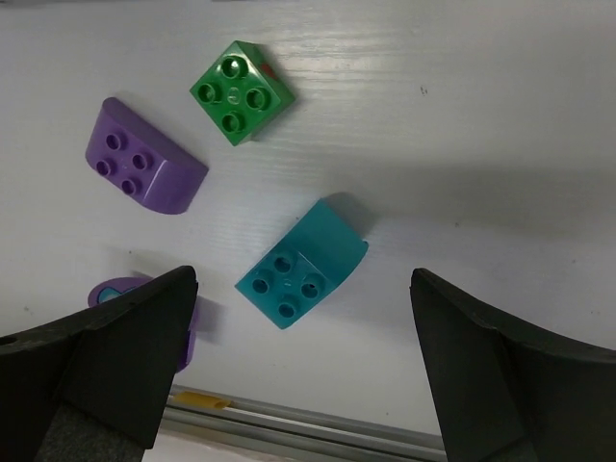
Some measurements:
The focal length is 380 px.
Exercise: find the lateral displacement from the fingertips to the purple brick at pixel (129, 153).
8.6 centimetres to the left

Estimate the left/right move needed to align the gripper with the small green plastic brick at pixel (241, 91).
2.7 centimetres to the left

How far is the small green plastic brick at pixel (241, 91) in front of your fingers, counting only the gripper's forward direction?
6.5 centimetres

